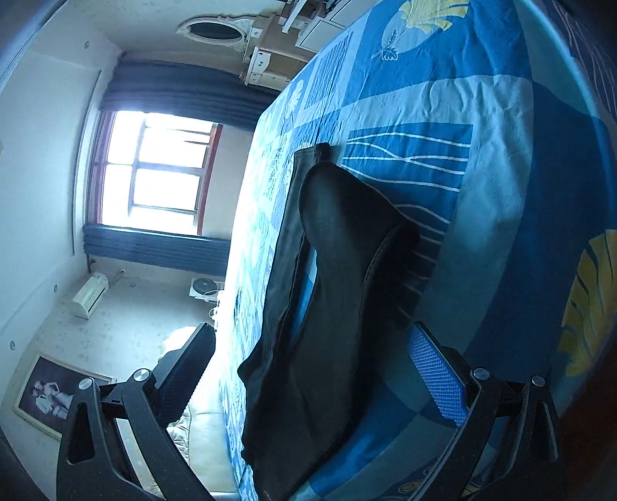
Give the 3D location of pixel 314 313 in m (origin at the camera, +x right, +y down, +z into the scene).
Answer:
(0.004, 0.063, 0.267)

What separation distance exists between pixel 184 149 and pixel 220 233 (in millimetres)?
1373

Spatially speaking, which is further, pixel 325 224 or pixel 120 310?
pixel 120 310

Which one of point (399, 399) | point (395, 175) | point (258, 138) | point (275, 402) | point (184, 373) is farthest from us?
point (258, 138)

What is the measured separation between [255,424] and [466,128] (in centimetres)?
57.8

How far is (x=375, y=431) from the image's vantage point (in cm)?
14.8

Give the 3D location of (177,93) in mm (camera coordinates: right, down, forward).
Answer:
(-1743, -2147, 2131)

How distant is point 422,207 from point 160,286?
3.70 meters

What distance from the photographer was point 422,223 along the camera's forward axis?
0.15 m

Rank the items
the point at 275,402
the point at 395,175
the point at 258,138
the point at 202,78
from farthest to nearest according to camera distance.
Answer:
the point at 202,78 > the point at 258,138 > the point at 275,402 > the point at 395,175

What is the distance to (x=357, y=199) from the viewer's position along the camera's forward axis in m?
0.16

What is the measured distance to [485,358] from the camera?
0.09m

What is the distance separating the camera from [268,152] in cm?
79.3

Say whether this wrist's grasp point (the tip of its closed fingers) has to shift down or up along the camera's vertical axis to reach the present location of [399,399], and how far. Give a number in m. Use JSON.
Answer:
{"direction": "down", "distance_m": 0.064}

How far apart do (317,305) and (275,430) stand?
0.29 meters

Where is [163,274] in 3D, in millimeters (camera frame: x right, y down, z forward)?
(-2216, 239, 3034)

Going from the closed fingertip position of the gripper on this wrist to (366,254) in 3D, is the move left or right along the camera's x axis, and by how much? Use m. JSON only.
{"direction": "right", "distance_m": 0.032}

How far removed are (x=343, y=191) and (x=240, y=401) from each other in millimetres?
908

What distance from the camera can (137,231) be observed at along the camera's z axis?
262.5 cm

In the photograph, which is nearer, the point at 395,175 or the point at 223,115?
the point at 395,175

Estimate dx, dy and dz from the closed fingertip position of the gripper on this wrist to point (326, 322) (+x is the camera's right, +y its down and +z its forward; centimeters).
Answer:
(1.5, 3.0, 11.0)

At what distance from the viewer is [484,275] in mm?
101

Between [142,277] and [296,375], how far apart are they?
144.69 inches

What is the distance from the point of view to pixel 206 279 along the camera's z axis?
3.02 meters

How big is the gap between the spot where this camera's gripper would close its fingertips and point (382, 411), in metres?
0.10

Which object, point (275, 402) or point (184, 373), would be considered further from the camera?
point (275, 402)

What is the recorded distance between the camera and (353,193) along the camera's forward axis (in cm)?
16.7
